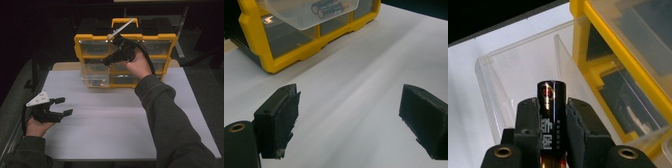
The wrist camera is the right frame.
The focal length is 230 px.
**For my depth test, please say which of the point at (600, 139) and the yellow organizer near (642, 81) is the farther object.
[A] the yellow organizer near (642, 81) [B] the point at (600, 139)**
A

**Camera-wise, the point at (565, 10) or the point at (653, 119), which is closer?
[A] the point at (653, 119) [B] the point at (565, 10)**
A

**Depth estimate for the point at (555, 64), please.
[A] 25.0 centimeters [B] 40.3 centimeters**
A

